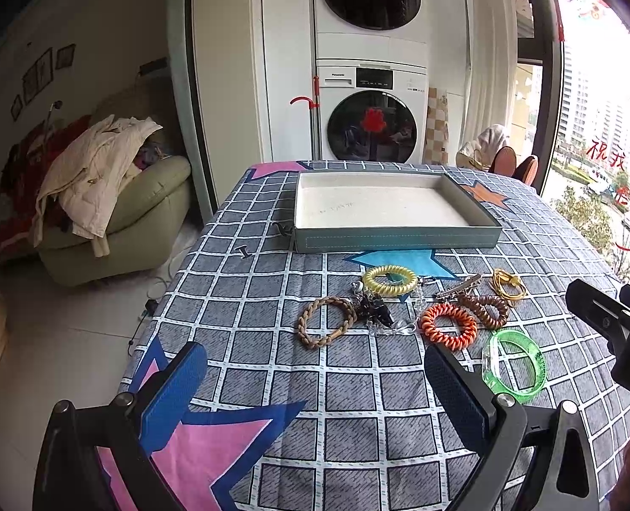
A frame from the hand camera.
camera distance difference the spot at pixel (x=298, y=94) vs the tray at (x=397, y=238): 34.5 inches
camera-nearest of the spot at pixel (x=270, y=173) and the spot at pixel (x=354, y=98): the spot at pixel (x=270, y=173)
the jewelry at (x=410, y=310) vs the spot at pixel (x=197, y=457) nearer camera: the spot at pixel (x=197, y=457)
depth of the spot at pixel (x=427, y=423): 5.8 inches
